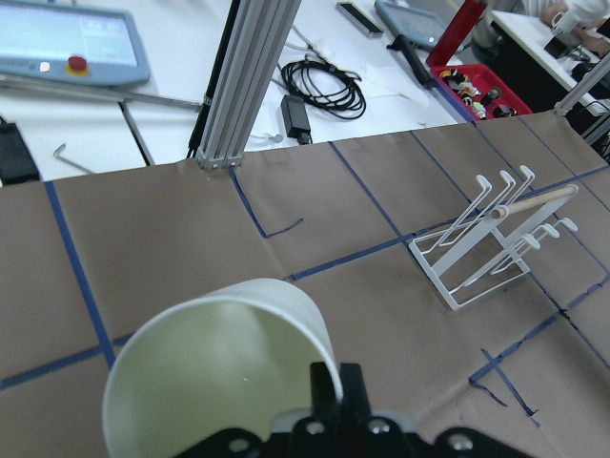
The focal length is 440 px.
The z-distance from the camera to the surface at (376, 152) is 89 centimetres.
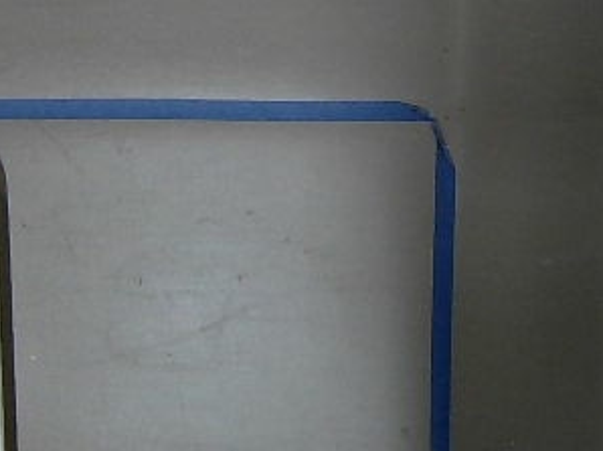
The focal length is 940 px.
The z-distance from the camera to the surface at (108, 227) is 48 centimetres.
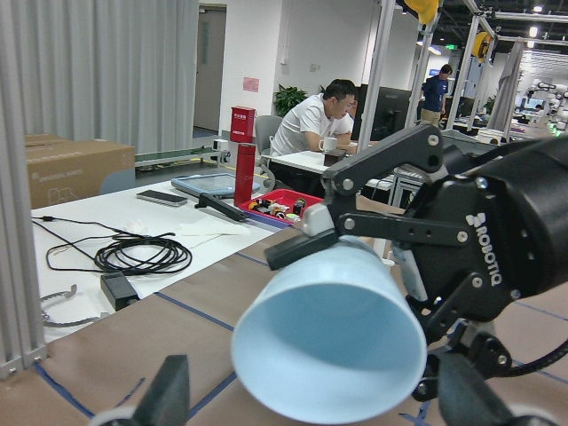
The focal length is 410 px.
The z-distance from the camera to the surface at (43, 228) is 111 centimetres.
